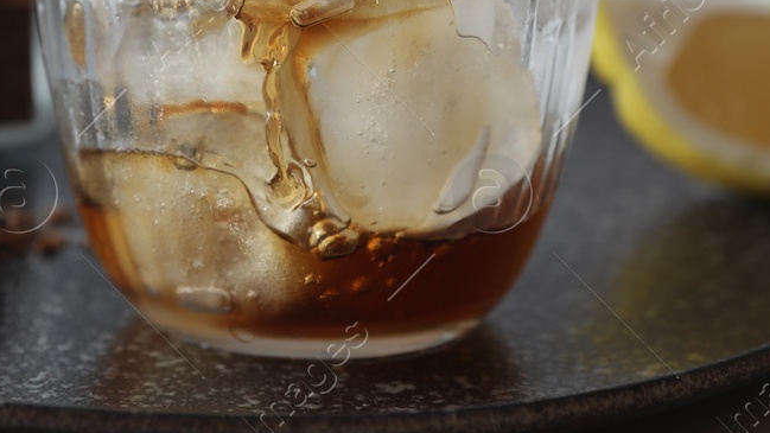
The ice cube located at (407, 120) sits 35.8 cm from the camera.
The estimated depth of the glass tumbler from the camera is 35.7 cm.
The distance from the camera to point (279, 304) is 36.7 cm.
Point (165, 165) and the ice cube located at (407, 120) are 3.4 cm apart.
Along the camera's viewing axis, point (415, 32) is 35.8 cm out.
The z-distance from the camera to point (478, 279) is 37.5 cm.
